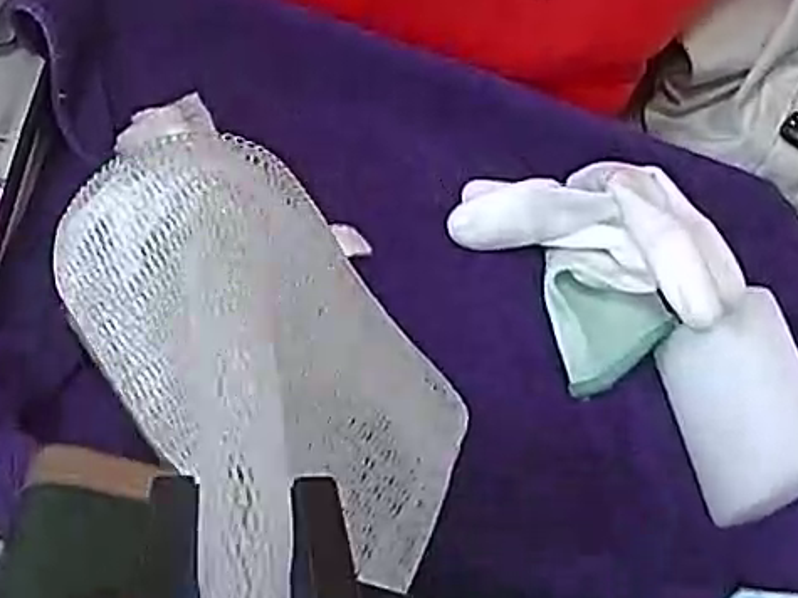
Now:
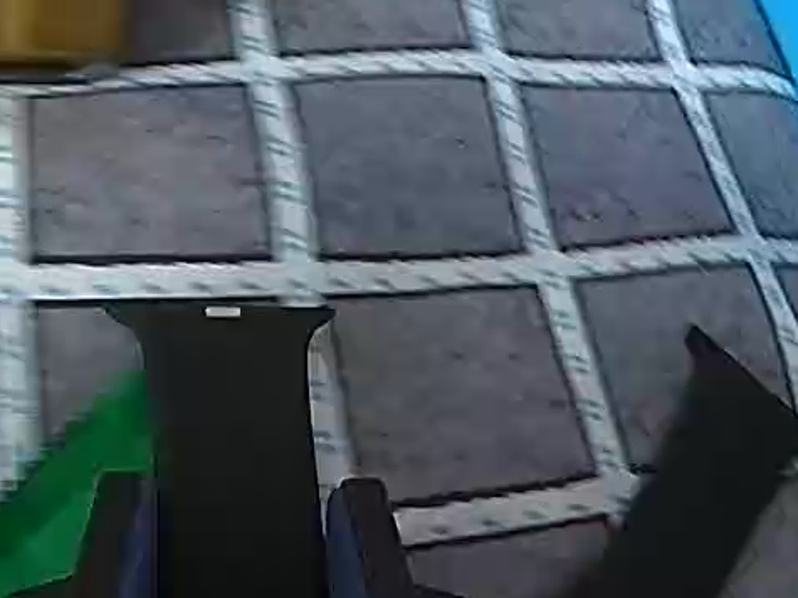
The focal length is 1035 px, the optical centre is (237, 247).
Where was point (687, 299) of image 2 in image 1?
out of view
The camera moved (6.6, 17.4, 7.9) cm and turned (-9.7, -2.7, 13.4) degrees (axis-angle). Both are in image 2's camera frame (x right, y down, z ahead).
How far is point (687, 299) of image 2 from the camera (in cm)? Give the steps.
In image 1: out of view, so can't triangulate
Depth: about 16.3 cm
